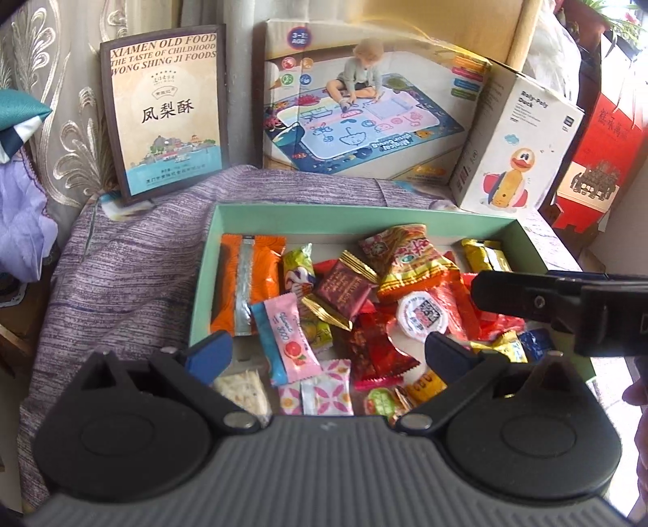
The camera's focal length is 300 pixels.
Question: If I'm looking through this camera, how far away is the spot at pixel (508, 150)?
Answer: 35.6 centimeters

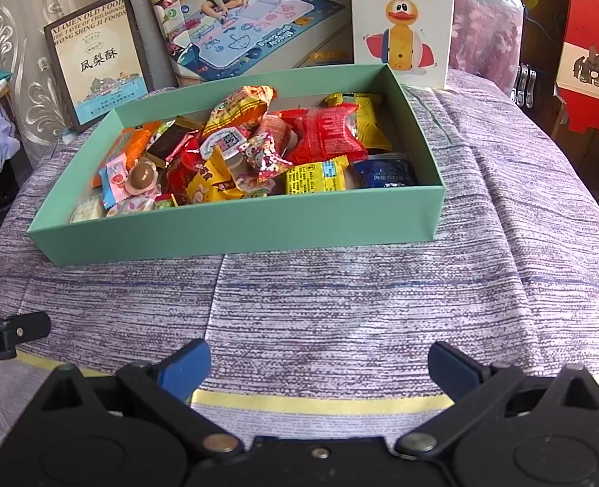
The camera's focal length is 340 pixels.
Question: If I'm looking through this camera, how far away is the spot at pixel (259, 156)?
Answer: 30.0 centimeters

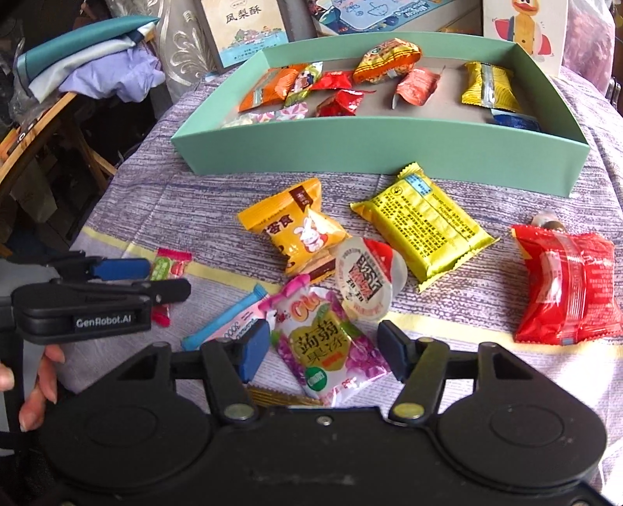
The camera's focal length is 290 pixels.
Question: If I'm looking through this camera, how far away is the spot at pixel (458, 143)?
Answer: 18.0 centimeters

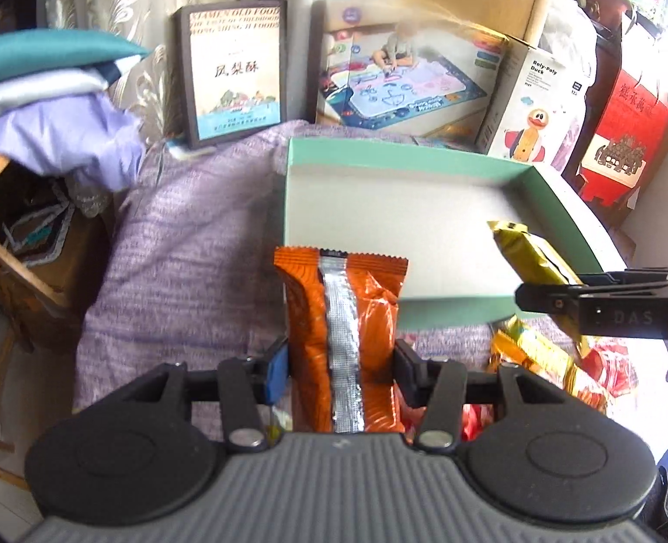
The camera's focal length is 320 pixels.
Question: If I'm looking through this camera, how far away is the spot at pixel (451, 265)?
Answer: 35.0 centimeters

